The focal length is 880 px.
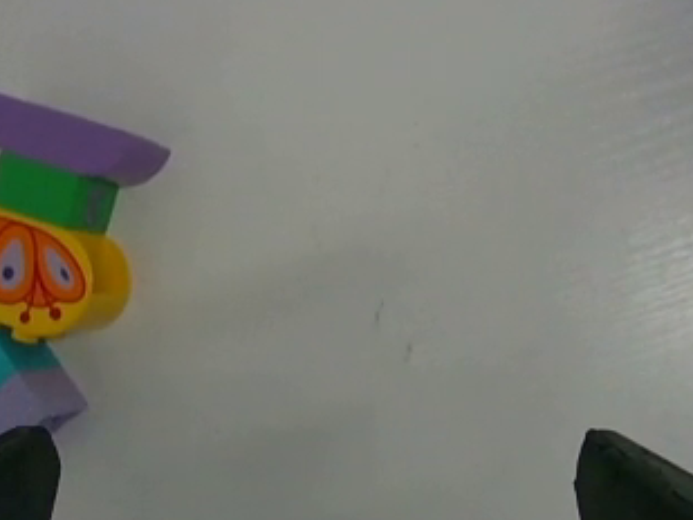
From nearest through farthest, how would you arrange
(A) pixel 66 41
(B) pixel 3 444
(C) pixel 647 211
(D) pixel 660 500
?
(D) pixel 660 500
(B) pixel 3 444
(C) pixel 647 211
(A) pixel 66 41

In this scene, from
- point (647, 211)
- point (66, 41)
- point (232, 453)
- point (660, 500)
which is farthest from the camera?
point (66, 41)

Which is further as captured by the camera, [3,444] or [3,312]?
[3,312]

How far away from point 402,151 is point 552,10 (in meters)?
0.068

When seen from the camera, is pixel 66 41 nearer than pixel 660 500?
No

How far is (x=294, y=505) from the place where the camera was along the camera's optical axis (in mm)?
313

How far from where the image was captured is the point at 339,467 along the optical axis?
31.0 cm

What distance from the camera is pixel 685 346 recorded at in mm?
289

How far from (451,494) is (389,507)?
23 mm

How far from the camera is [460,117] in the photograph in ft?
1.013

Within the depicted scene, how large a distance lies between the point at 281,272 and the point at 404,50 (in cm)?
8.9

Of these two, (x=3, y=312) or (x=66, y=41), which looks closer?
(x=3, y=312)

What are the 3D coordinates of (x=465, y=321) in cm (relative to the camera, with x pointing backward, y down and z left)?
(-30.4, 2.2, -4.1)

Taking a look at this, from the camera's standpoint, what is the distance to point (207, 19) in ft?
1.082

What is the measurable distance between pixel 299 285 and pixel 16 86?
0.448 ft

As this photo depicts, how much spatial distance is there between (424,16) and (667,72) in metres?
0.084

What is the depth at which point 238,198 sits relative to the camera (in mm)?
324

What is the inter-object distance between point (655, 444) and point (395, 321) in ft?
0.319

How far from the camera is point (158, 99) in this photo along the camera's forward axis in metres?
0.332

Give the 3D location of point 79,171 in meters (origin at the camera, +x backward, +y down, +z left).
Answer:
(-0.302, -0.030, 0.091)

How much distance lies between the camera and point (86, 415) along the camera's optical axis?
332 mm

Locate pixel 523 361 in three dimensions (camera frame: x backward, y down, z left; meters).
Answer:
(-0.299, 0.035, -0.061)

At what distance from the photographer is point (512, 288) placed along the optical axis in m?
0.302
